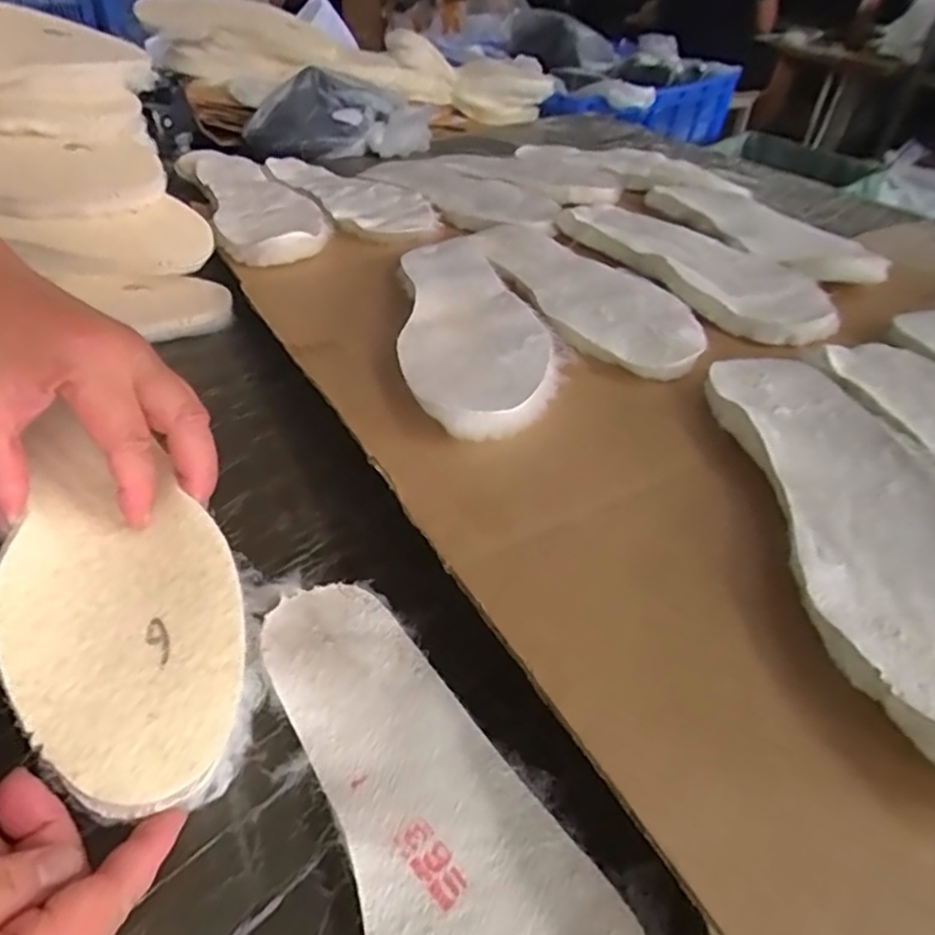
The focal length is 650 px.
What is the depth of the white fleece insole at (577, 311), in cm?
50.1
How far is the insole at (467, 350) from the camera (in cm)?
45.5
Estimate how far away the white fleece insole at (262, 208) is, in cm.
64.9
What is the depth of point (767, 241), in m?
0.597
